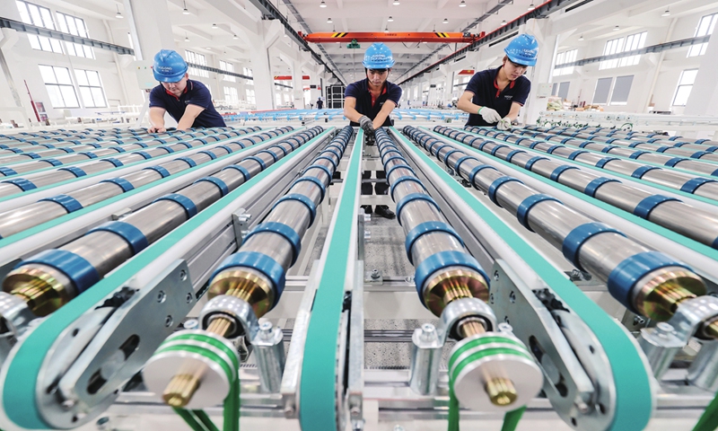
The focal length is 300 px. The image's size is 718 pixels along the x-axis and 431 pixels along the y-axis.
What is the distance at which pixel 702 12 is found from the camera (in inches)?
416

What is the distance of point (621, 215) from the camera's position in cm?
88

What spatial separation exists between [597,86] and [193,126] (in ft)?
63.8

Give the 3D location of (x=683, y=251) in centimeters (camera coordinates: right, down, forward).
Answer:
(70, 8, 65)

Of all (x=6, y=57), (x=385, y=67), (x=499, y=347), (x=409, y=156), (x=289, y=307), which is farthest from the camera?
(x=6, y=57)

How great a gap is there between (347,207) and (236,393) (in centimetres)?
63

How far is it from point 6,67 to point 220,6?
234 inches

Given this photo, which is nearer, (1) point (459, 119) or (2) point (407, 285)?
(2) point (407, 285)

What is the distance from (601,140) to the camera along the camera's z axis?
98.6 inches

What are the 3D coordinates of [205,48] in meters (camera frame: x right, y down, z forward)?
(-7.90, -8.55, 15.54)

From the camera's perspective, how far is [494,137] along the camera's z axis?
262 cm

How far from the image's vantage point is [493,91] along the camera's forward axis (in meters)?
3.25

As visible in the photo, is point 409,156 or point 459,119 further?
point 459,119

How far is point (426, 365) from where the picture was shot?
18.5 inches

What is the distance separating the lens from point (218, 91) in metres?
18.5

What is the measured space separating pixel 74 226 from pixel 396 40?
9141mm

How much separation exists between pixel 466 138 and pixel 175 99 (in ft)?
9.94

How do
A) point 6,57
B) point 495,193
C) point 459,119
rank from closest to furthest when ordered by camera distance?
point 495,193
point 459,119
point 6,57

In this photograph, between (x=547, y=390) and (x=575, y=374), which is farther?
(x=547, y=390)

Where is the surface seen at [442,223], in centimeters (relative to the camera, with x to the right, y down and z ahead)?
(22, 2, 81)

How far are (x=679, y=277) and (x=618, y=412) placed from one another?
0.30 meters

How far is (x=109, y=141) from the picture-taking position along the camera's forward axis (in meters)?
2.56

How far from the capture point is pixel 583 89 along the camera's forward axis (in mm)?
15961
